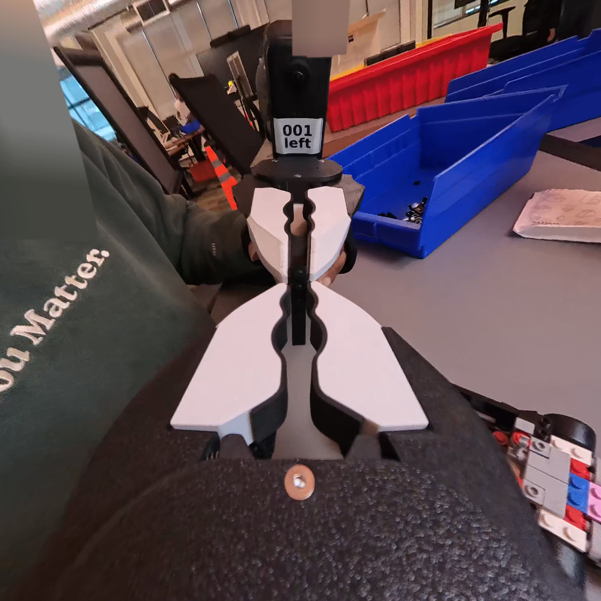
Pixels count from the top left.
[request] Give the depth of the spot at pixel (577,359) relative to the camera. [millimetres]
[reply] About 192mm.
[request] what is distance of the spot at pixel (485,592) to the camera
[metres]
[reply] Around 0.037m.
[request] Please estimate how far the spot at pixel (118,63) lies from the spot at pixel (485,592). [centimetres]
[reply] Somewhere around 733.9cm.
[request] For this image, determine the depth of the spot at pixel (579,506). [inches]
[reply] 4.9in.
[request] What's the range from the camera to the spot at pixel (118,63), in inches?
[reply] Estimated at 188.4in.
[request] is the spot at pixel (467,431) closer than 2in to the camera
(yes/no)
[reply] no
